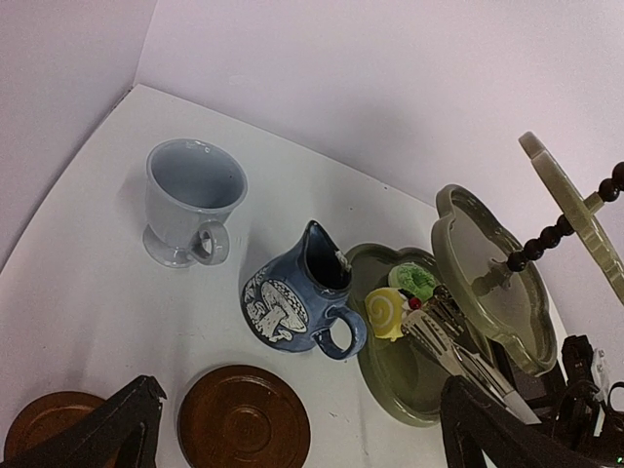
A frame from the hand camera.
Question: how much to nudge the hand left or right for the cup located at (196, 182)
Answer: left 3.9 in

